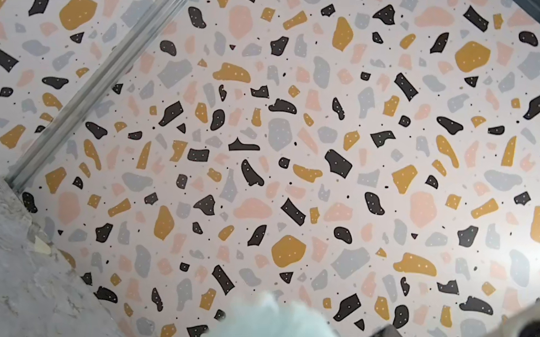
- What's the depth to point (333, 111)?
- 73.1 cm.
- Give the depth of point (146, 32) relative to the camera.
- 76.6 cm.
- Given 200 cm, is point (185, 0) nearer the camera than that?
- Yes.
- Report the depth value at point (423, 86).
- 72.0 cm.
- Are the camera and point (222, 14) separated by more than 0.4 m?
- Yes.
